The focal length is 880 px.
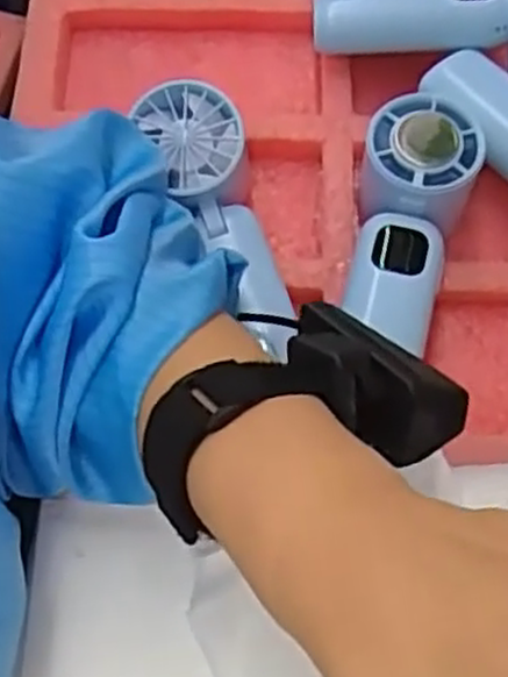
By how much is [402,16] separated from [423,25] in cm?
1.1

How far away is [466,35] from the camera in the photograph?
0.425 metres

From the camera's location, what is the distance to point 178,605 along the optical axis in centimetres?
38.6

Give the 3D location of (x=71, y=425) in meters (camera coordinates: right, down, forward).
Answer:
(-0.065, 0.031, 0.319)

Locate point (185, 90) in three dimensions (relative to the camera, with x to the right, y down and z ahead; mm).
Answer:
(-30, -111, 394)

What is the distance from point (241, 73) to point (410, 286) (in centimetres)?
17.2

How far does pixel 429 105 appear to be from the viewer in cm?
39.7

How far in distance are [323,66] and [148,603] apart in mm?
274

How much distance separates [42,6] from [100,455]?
270 mm

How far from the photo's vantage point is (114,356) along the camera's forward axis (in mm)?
305

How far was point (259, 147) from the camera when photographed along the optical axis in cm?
44.6

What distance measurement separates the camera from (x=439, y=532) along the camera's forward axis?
216 mm

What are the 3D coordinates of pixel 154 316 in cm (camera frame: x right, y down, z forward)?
(-3.5, -0.8, 30.7)

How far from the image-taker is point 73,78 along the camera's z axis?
488mm

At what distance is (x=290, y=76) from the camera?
471mm

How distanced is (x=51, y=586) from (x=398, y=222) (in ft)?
0.733

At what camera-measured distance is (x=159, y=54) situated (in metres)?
0.484

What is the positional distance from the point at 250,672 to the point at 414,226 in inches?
8.07
